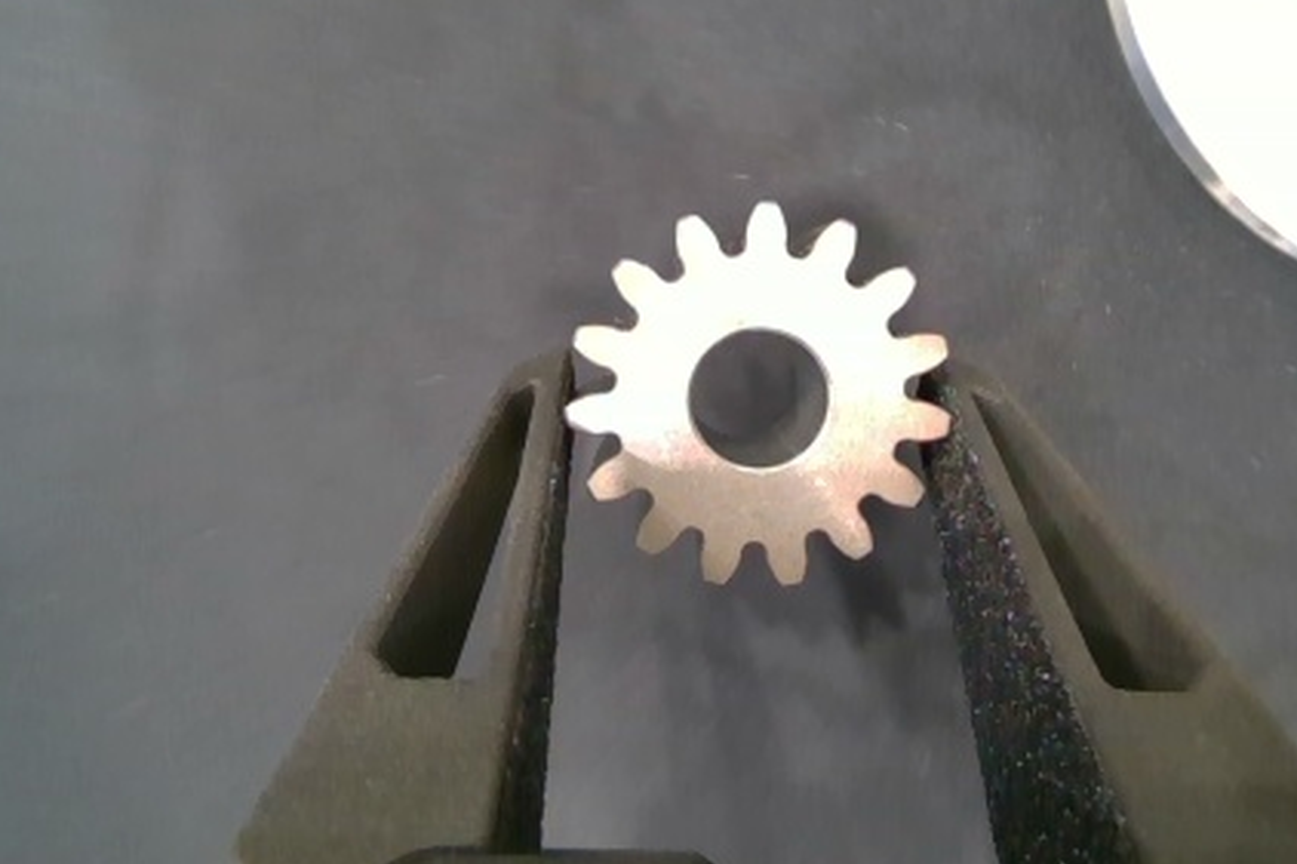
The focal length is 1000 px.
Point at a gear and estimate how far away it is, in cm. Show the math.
Pixel: (779, 293)
Edge pixels: (752, 541), (766, 203)
Size in the image = √((766 − 752)² + (541 − 203)²) = 338 px
True size ≈ 3.6 cm
Depth = focal length × true size ÷ size in the image = 1000 × 3.6 ÷ 338 = 10.7 cm
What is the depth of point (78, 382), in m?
0.172
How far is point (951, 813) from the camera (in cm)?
17.9
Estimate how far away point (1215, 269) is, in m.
0.165
